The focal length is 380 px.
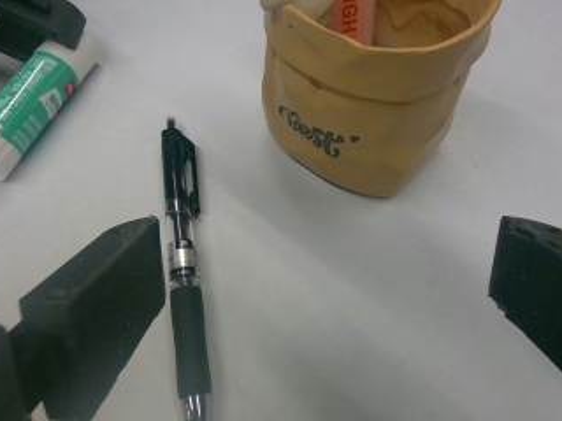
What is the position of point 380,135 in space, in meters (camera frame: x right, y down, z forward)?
(0.035, -0.026, 0.133)

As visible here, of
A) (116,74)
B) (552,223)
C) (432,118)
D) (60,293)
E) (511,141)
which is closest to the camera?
(60,293)

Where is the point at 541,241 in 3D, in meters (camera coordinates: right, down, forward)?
(0.053, 0.006, 0.076)

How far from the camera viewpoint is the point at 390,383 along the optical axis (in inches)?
5.09

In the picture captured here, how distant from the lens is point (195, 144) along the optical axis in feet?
0.644

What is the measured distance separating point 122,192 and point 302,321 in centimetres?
10.7

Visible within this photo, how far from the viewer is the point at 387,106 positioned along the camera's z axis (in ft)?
0.401

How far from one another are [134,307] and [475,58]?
0.123 metres

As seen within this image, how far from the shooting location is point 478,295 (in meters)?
0.142

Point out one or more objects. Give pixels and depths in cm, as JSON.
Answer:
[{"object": "pen", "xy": [183, 264], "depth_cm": 14.9}]

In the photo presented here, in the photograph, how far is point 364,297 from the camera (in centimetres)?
14.6

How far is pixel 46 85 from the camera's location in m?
0.200

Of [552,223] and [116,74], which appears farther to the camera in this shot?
[116,74]

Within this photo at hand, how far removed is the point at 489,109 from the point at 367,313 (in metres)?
0.126

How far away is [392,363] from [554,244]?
0.251ft

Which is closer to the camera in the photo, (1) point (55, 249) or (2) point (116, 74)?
(1) point (55, 249)

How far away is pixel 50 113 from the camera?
0.654ft

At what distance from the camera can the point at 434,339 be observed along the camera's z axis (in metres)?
0.135
